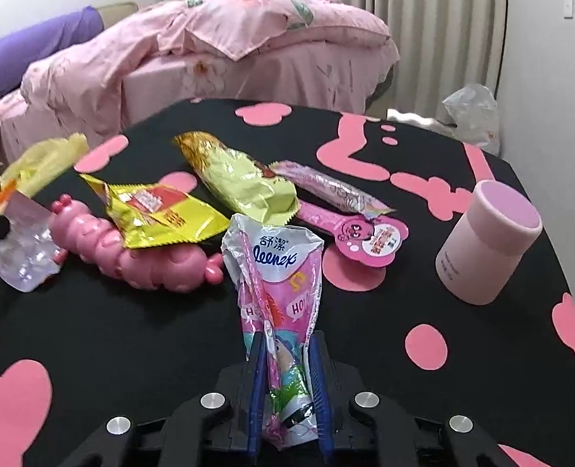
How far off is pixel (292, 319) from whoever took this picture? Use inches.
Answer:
4.6in
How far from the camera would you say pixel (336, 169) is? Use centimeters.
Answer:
28.5cm
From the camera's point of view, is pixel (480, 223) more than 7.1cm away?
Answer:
Yes
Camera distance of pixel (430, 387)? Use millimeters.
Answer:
130mm
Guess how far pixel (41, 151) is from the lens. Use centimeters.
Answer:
36.0cm
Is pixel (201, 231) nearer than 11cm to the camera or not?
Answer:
No
